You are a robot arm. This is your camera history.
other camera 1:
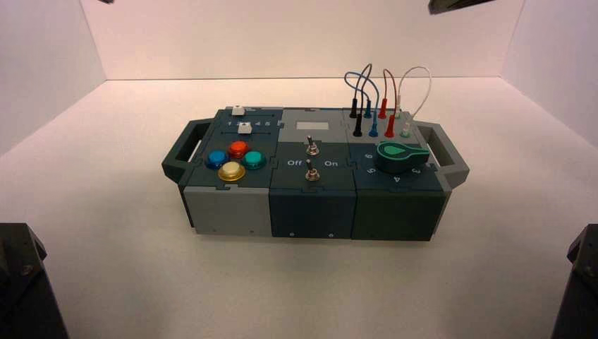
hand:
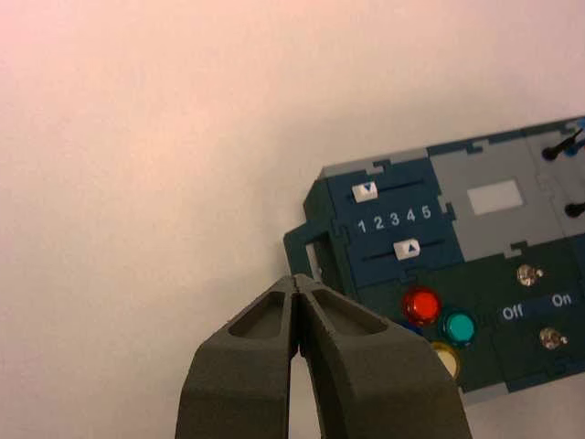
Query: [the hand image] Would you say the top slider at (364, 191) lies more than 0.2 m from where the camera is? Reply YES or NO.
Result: YES
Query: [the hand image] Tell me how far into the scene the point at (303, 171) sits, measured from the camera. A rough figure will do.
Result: 0.44 m
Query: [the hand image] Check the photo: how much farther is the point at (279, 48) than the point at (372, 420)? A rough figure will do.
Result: 0.40 m
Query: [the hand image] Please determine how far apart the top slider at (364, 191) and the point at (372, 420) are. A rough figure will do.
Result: 0.27 m
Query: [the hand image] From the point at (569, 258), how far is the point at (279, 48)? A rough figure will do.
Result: 0.37 m
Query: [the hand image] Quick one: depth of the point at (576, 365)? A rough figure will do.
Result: 0.33 m
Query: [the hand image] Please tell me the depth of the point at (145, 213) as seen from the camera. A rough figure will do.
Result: 0.41 m
